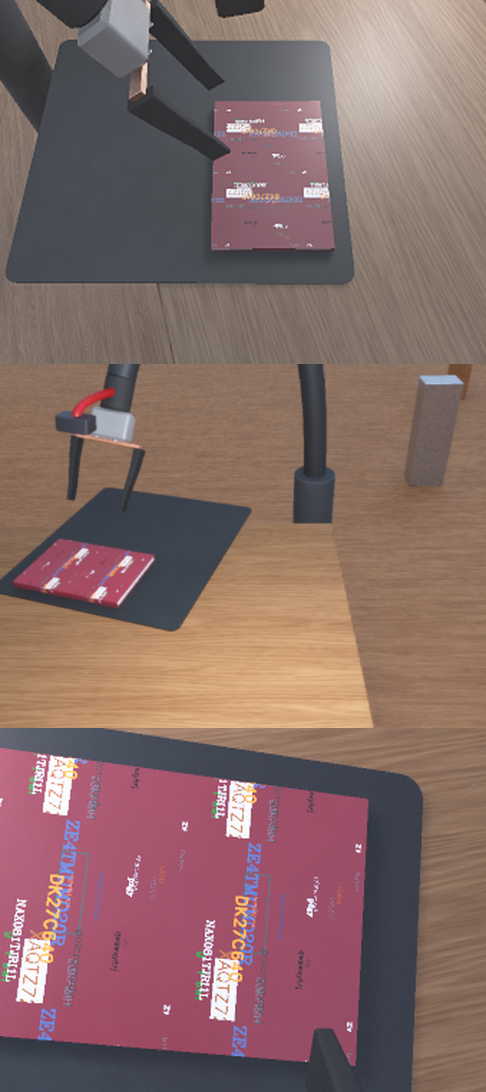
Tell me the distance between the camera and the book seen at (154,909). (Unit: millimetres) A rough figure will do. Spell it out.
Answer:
two hundred thirty-three millimetres
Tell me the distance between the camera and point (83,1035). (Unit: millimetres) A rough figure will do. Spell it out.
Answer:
two hundred eighteen millimetres
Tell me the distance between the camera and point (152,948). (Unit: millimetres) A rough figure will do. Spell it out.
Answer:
two hundred thirty millimetres
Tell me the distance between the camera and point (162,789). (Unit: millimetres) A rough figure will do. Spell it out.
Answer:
two hundred forty-two millimetres
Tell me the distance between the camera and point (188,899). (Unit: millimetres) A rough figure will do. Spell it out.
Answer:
two hundred thirty-eight millimetres
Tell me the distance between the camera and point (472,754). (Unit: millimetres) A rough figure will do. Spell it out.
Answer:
three hundred millimetres
